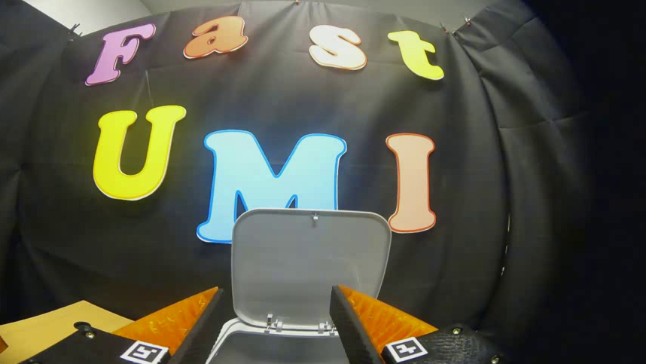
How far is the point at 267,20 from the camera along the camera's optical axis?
0.64m

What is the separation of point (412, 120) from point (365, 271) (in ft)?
1.75

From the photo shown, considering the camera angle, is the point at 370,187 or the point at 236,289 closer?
the point at 236,289

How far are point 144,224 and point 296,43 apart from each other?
0.75 m

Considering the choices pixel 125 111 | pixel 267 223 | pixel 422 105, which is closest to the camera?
pixel 267 223

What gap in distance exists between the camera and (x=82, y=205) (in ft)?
1.36

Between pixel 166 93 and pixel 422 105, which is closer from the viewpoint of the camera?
pixel 166 93

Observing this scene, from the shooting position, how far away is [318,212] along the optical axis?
11.44 inches

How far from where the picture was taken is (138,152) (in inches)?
19.59

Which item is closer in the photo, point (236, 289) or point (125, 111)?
point (236, 289)

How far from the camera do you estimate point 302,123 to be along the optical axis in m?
0.59

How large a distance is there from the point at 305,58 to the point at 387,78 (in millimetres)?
259

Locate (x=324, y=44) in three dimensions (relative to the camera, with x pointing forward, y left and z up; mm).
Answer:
(653, -25, 494)

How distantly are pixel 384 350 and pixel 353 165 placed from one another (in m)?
0.55

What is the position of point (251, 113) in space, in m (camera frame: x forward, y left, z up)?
(0.576, 0.178, 0.202)

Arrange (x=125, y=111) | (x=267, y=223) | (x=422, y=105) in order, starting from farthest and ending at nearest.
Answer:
(x=422, y=105), (x=125, y=111), (x=267, y=223)

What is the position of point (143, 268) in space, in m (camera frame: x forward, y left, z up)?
(0.460, 0.459, -0.263)

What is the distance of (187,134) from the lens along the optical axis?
536 mm

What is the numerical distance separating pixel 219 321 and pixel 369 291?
0.813 ft

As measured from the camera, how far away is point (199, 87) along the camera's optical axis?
1.837 feet

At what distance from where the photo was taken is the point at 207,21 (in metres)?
0.60

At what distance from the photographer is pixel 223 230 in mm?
520

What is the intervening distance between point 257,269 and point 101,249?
1.769 ft
